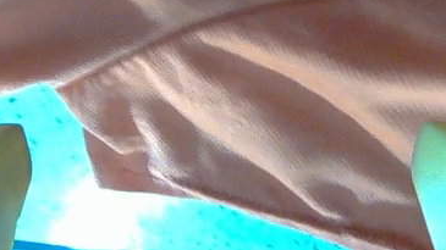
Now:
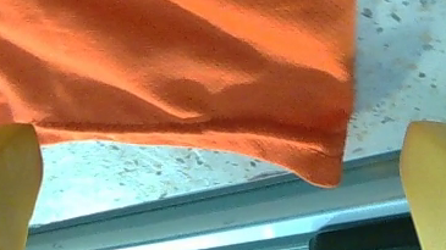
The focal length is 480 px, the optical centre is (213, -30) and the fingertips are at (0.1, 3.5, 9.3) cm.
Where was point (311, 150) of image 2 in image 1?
out of view
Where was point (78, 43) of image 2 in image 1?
[249, 131]
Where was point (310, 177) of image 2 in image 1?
out of view
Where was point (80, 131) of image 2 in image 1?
[212, 196]
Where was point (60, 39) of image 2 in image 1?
[232, 123]
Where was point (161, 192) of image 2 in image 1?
out of view
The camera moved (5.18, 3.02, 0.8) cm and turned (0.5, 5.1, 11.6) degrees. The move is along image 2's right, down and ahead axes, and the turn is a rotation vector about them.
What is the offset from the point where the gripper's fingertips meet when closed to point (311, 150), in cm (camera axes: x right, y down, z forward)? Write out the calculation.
Match in image 1: out of view, so can't triangulate
Depth ≈ 15.2 cm
Right of the camera = (x - centre x) · depth / focal length = (311 - 213) · 15.2 / 480 = 3.1 cm
Down from the camera = (y - centre y) · depth / focal length = (150 - (-30)) · 15.2 / 480 = 5.7 cm
From the fingertips = (right, down, depth) - fingertips = (3.1, 5.7, 15.2) - (0.1, 3.5, 9.3) = (3.0, 2.2, 5.9) cm
Is that point where the fingertips would close? no
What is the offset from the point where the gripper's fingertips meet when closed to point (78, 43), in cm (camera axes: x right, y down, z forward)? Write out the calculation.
Match in image 1: (249, 131)
Lens distortion: small
Corrected for the turn = (249, 131) rotated by (-0.5, -5.1, -11.6) degrees = (238, 129)
Disparity in x = 238 - 78 = 160 px
Pixels from centre = 238 - 213 = 25 px
Depth = (focal length · move right - pixels from centre · move ahead) / disparity = (480 · 5.18 - 25 · 0.8) / 160 = (2486.4 - 20) / 160 = 2466.4 / 160 = 15.4 cm
Right of the camera = (x - centre x) · depth / focal length = (78 - 213) · 15.4 / 480 = -4.3 cm
Down from the camera = (y - centre y) · depth / focal length = (43 - (-30)) · 15.4 / 480 = 2.3 cm
From the fingertips = (right, down, depth) - fingertips = (-4.3, 2.3, 15.4) - (0.1, 3.5, 9.3) = (-4.4, -1.2, 6.1) cm
Is that point where the fingertips would close? no
